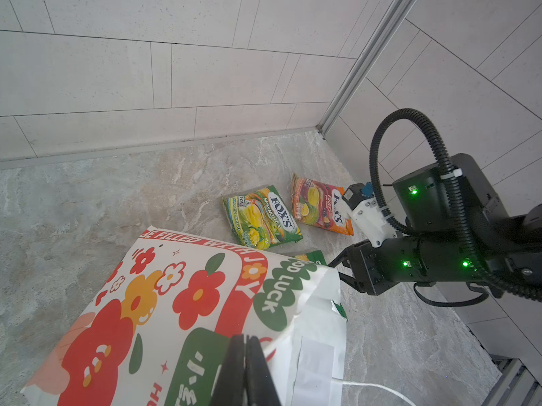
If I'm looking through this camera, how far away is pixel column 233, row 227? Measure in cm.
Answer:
44.4 centimetres
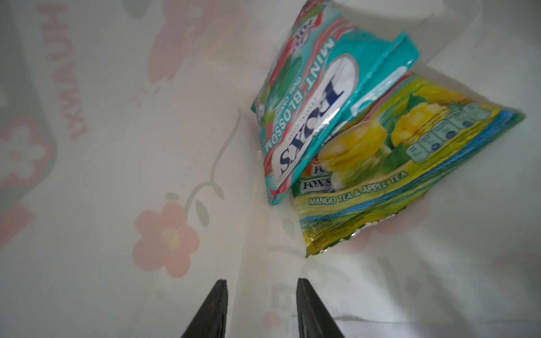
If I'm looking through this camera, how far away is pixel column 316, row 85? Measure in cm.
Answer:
13.6 centimetres
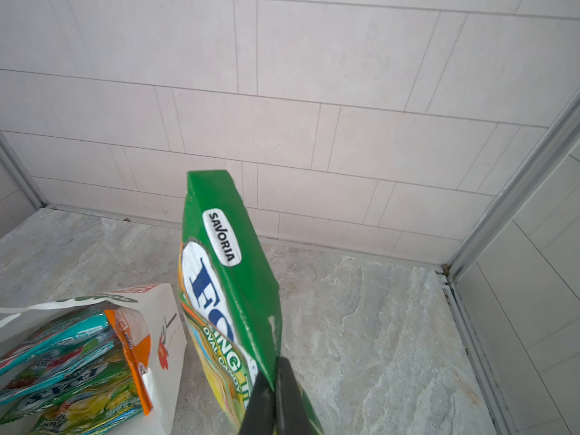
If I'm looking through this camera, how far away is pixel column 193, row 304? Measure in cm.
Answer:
11.0 centimetres
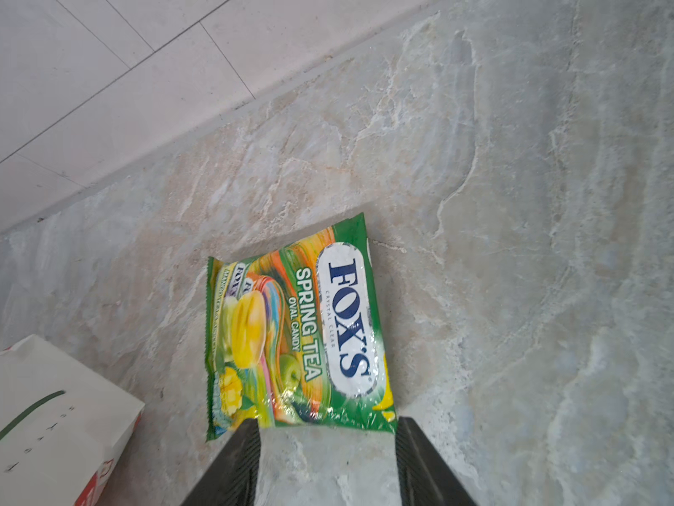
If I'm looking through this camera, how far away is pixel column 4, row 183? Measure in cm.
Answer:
42.0 centimetres
